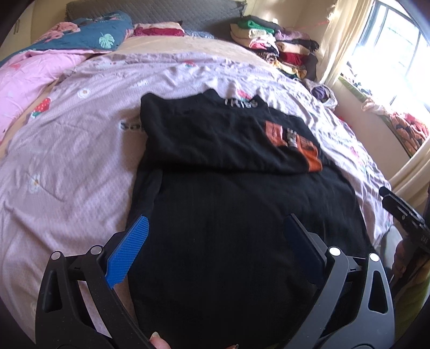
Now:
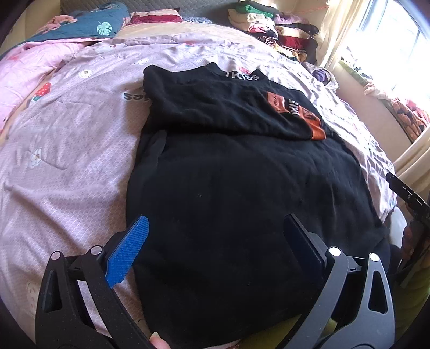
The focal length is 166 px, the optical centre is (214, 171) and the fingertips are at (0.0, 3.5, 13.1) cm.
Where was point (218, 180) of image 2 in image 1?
[212, 224]
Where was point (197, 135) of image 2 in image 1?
[193, 175]
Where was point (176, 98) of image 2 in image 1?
[172, 132]
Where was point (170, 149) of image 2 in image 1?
[166, 191]
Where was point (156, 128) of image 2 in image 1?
[152, 166]
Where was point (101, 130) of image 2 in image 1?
[99, 163]
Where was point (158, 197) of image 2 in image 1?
[154, 242]
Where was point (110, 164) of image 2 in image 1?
[108, 202]
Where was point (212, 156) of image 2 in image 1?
[207, 199]
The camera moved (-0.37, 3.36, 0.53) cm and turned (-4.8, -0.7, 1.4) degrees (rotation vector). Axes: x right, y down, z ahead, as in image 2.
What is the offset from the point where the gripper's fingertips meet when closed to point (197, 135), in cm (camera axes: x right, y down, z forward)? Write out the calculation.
In image 1: (193, 175)
Lens distortion: small
With the camera's turn undone = (193, 175) rotated by (4.8, 0.7, -1.4) degrees = (195, 162)
Parallax in y = 162 - 135 = 27 px
Pixels from centre = 162 - 171 = -9 px
Depth = (focal length · move down - pixels from centre · move ahead) / parallax = (166 · 3.36 - (-9) · 0.53) / 27 = (557.76 - (-4.77)) / 27 = 562.53 / 27 = 20.8 cm
Right of the camera = (x - centre x) · depth / focal length = (197 - 214) · 20.8 / 166 = -2.1 cm
Down from the camera = (y - centre y) · depth / focal length = (135 - 171) · 20.8 / 166 = -4.5 cm
Offset = (right, down, depth) - fingertips = (-2.1, -4.5, 20.8) - (0.0, 3.5, 13.1) = (-2.1, -8.0, 7.7) cm
Between the fingers? no
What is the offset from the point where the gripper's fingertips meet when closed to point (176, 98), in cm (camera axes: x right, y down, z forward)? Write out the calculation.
In image 1: (172, 132)
Lens distortion: too large to triangulate
Depth ≈ 22.6 cm
Right of the camera ≈ -5.7 cm
Down from the camera ≈ -10.9 cm
Offset = (right, down, depth) - fingertips = (-5.7, -10.9, 22.6) - (0.0, 3.5, 13.1) = (-5.7, -14.4, 9.5) cm
Between the fingers? no
